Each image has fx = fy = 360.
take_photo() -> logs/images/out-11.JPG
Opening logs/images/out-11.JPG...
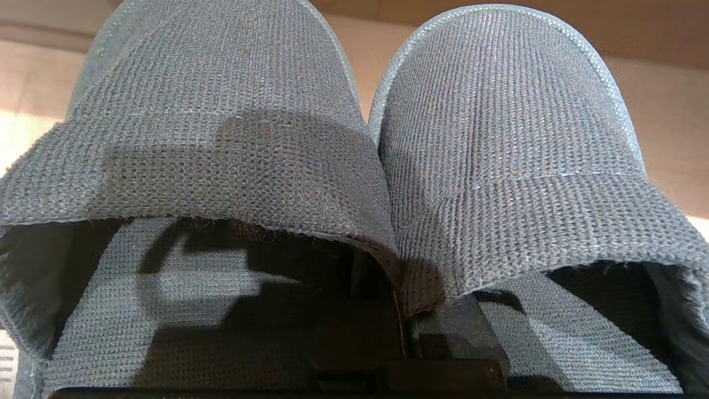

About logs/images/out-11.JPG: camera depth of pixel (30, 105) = 24.2 inches
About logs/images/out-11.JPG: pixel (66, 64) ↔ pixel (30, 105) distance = 3.7 inches
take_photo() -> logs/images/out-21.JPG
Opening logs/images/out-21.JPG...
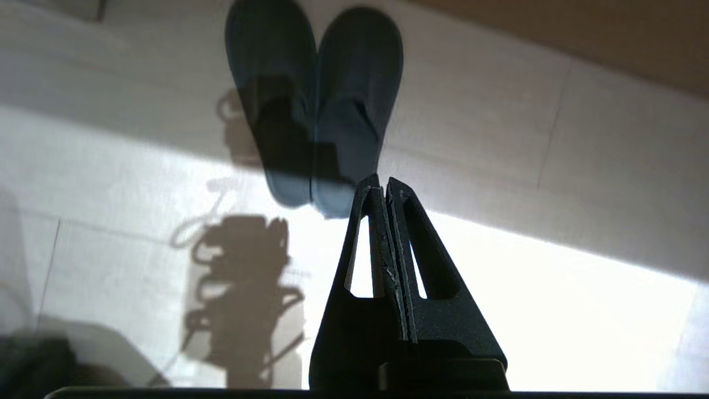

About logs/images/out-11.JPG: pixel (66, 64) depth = 24.5 inches
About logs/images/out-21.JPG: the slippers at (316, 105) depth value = 17.6 inches
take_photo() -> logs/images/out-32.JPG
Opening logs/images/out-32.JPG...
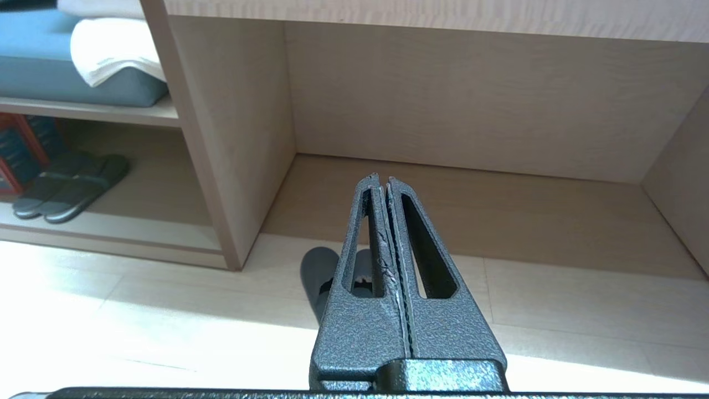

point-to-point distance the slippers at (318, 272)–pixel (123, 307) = 18.2 inches
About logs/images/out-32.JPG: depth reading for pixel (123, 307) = 32.6 inches
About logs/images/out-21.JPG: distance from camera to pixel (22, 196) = 17.4 inches
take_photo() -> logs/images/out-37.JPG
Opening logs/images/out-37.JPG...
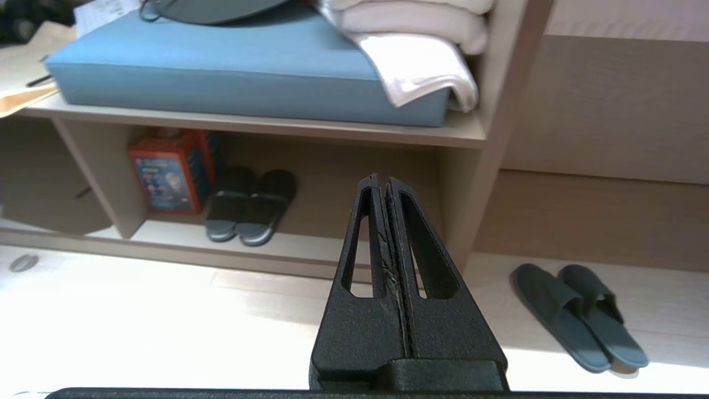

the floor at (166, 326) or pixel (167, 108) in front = Pixel (167, 108)
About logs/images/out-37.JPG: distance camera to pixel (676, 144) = 43.3 inches
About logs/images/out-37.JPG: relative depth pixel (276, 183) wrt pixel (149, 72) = 15.5 inches
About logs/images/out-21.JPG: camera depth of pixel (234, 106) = 18.2 inches
